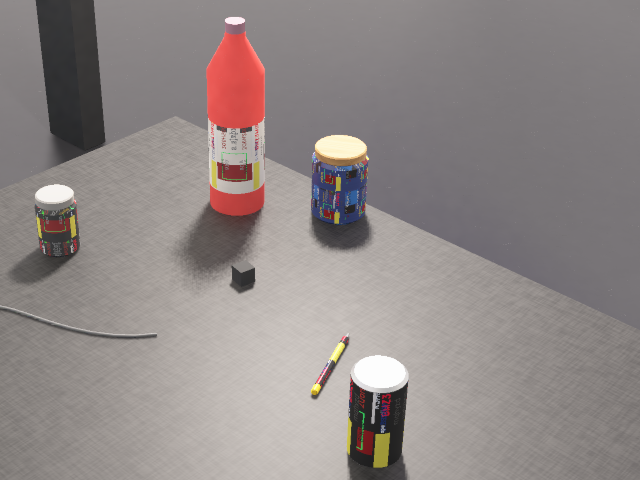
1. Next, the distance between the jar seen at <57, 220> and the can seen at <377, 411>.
About 2.0 ft.
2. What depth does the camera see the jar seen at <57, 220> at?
Approximately 5.4 ft.
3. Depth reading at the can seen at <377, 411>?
4.1 ft or so.
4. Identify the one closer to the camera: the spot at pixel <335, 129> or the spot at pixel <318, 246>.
Closer: the spot at pixel <318, 246>
